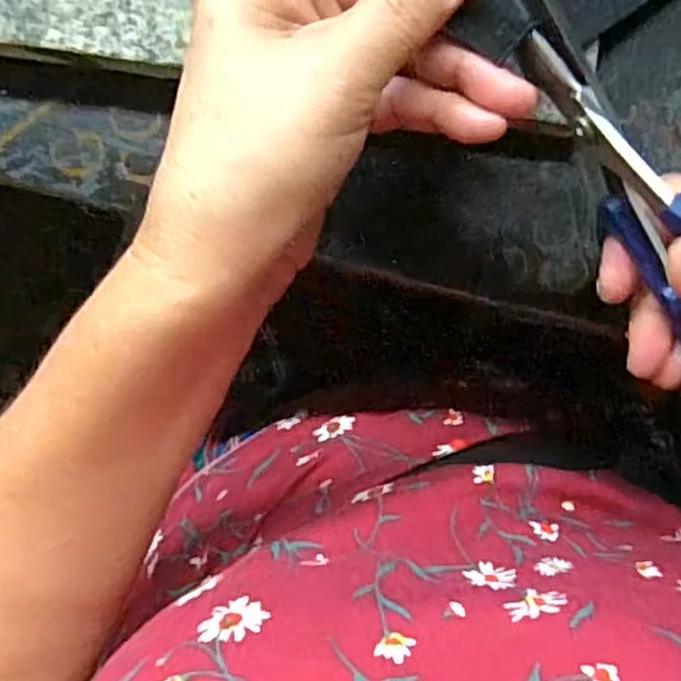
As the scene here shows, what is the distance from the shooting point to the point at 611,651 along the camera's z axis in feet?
0.737

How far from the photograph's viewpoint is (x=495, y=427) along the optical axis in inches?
14.13

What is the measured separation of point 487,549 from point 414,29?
18.6 centimetres

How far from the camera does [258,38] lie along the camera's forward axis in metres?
0.189

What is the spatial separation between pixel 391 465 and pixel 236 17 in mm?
218

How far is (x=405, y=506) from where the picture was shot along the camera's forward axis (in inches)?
11.69

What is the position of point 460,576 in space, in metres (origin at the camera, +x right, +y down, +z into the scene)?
(0.042, 0.081, 0.260)

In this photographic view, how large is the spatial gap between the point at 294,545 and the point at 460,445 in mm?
107

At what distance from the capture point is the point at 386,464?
1.143ft

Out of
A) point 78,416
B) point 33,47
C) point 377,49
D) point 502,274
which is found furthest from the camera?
point 502,274

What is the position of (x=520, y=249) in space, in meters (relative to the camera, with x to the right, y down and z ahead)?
(0.073, -0.037, 0.292)

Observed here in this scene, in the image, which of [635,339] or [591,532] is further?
[591,532]

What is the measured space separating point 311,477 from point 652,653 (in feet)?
0.570

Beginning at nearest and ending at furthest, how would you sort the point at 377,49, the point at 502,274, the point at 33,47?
the point at 377,49 → the point at 33,47 → the point at 502,274

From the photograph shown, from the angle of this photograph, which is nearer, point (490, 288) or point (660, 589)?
point (660, 589)

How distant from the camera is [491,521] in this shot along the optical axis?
297mm

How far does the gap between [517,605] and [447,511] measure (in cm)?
6.2

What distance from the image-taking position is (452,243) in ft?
0.964

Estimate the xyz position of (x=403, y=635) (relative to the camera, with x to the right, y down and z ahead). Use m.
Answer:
(0.020, 0.088, 0.230)

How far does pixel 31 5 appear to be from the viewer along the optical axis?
25.3cm

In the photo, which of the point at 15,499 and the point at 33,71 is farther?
the point at 33,71

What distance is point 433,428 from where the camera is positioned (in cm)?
36.2
